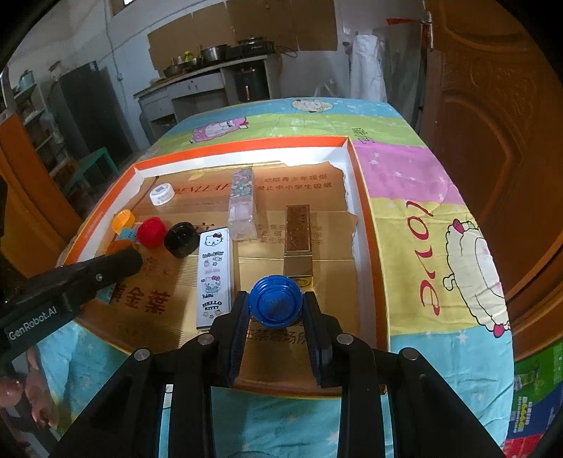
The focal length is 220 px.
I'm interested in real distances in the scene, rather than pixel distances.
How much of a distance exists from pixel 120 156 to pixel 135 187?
267.8cm

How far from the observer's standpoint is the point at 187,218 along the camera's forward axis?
19.7 cm

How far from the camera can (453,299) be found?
117mm

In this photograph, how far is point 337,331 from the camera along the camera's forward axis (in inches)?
3.43

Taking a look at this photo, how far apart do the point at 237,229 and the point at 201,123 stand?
1.304ft

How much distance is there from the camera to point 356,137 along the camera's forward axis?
273 millimetres

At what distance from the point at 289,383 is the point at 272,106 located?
0.48 meters

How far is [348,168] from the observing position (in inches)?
7.94

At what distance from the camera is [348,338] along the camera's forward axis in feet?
0.26

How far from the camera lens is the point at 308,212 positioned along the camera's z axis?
0.513 ft

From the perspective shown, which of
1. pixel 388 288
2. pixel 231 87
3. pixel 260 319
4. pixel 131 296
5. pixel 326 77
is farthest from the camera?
pixel 326 77

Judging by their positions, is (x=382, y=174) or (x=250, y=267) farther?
(x=382, y=174)

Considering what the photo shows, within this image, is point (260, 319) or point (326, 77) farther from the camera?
point (326, 77)

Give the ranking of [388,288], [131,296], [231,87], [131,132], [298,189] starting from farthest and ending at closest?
1. [131,132]
2. [231,87]
3. [298,189]
4. [131,296]
5. [388,288]

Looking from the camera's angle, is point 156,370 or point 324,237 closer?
point 156,370

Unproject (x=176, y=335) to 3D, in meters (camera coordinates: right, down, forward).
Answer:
(-0.071, 0.066, 0.131)

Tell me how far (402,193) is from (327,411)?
19.9 centimetres

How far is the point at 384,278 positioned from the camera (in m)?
0.10

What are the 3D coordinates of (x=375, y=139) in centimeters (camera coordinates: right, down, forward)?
(14.3, -14.8, 26.9)

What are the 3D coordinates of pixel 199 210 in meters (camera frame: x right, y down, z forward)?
(-0.077, -0.031, 0.205)

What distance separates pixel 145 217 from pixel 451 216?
32.4 cm

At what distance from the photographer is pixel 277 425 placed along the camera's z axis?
8.9cm

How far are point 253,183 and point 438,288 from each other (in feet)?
0.58
